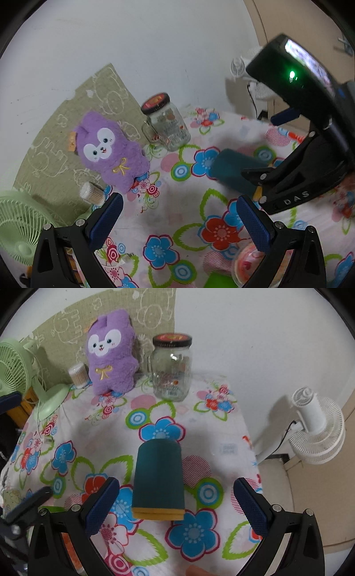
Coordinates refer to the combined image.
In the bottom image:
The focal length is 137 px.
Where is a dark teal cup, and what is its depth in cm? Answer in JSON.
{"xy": [158, 480], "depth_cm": 15.1}
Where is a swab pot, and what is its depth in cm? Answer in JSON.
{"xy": [78, 374], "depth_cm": 29.8}
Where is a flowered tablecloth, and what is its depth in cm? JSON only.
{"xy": [95, 429], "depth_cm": 25.2}
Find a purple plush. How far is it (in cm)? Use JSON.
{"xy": [111, 352], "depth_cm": 23.1}
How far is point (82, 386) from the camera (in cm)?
33.9
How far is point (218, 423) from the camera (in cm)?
26.8
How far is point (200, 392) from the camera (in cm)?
32.1
